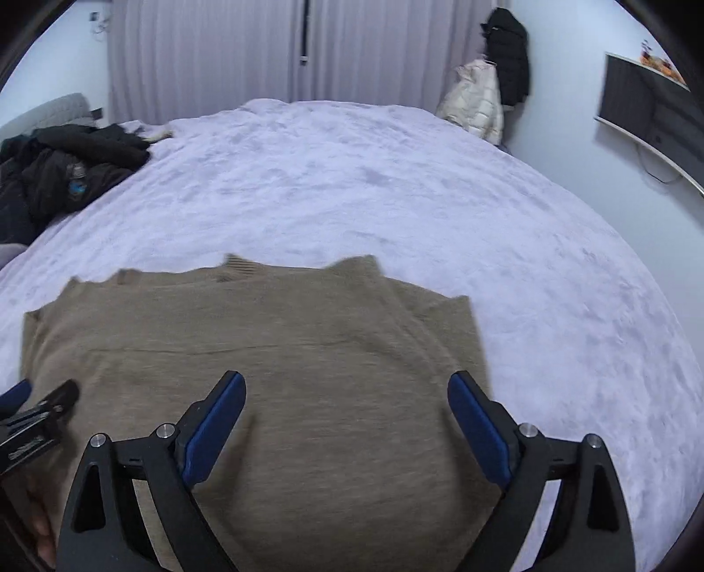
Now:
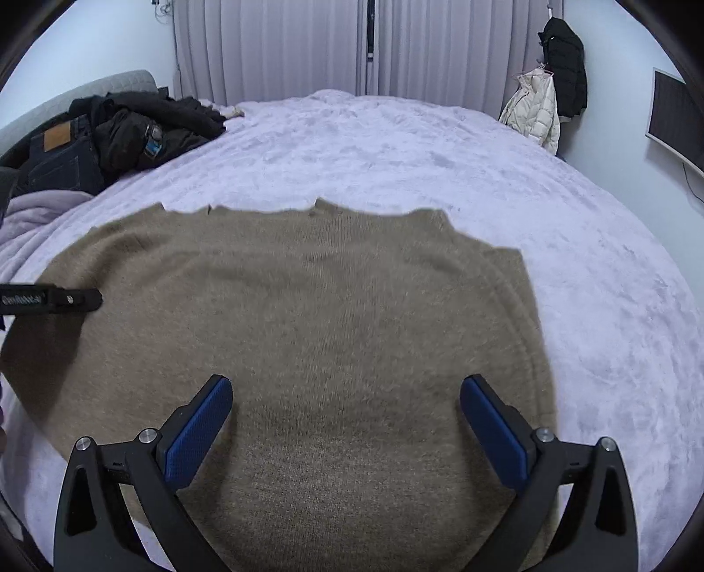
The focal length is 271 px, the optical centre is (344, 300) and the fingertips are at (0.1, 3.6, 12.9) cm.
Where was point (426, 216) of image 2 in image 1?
[351, 269]
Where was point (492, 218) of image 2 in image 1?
[433, 248]
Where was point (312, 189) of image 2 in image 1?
[226, 236]
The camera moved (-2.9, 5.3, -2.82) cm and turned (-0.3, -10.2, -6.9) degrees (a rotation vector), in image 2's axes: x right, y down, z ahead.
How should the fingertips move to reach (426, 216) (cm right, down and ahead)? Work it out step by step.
Match in image 1: (351, 269)
Lens distortion: too large to triangulate
Depth: about 23.1 cm
Right of the camera: about 7.4 cm
Down from the camera: about -7.7 cm
Offset = (right, down, depth) - fingertips = (7.4, -7.7, 23.1) - (0.1, 3.6, 12.9) = (7.3, -11.3, 10.2) cm
Between the fingers? no
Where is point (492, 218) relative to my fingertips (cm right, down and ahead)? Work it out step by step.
Match in image 1: (433, 248)
Lens distortion: too large to triangulate
Depth: about 26.0 cm
Right of the camera: about 16.4 cm
Down from the camera: about -9.2 cm
Offset = (right, down, depth) - fingertips = (16.4, -9.2, 26.0) - (0.1, 3.6, 12.9) = (16.3, -12.8, 13.1) cm
Between the fingers? no
